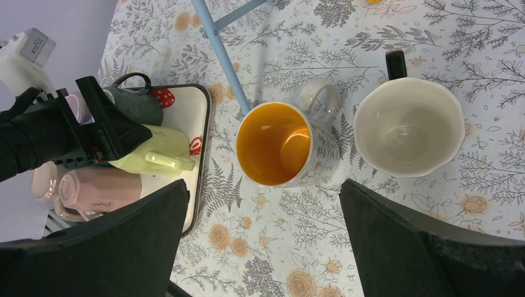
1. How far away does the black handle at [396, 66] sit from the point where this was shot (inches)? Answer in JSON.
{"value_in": 9.3}
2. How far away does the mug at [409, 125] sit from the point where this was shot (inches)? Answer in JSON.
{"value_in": 12.2}
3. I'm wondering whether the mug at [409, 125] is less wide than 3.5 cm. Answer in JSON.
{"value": false}
